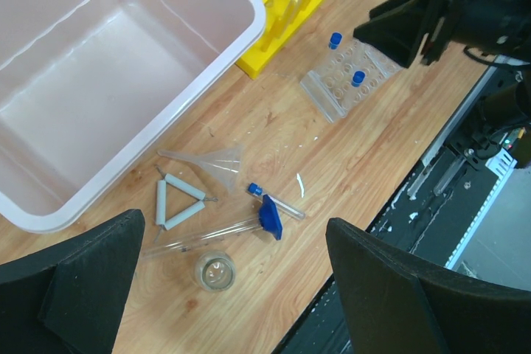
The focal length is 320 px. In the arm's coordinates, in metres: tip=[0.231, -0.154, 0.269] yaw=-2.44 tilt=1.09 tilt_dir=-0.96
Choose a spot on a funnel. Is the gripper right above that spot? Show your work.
Funnel: pixel (219, 162)
Where the gripper would land: (201, 236)
Gap right in the image ≈ 0.020 m
Gap up in the image ≈ 0.096 m
Image right, in the arm's axes = (cos(yaw), sin(yaw)) = (cos(-2.44), sin(-2.44)) = (-0.764, -0.645)
Image up, in the arm's axes = (-sin(yaw), cos(yaw)) = (0.645, -0.764)
Move = gap right * image right + gap up * image up = 0.020 * (-0.764, -0.645) + 0.096 * (0.645, -0.764) = (0.047, -0.086) m
Target = tip + move = (0.231, -0.154) + (0.047, -0.086) = (0.278, -0.240) m
Length of the move = sqrt(0.047^2 + (-0.086)^2) = 0.098 m
Lined up (within 0.02 m)? 0.098 >= 0.02, so no
